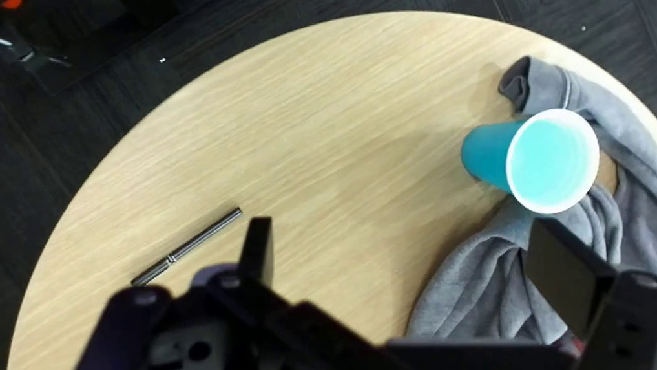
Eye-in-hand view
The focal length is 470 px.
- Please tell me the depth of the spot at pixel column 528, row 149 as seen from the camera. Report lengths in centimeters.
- 52.7 cm
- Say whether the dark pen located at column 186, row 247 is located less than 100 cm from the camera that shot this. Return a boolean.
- True
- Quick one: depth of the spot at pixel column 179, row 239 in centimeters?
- 49.7 cm
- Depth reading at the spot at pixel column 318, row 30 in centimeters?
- 49.2 cm
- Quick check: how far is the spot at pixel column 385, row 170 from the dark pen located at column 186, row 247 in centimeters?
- 23.3 cm
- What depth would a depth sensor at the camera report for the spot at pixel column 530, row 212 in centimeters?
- 49.9 cm
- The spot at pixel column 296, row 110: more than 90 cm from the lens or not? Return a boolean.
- False
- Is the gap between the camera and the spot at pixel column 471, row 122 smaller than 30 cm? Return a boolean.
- False
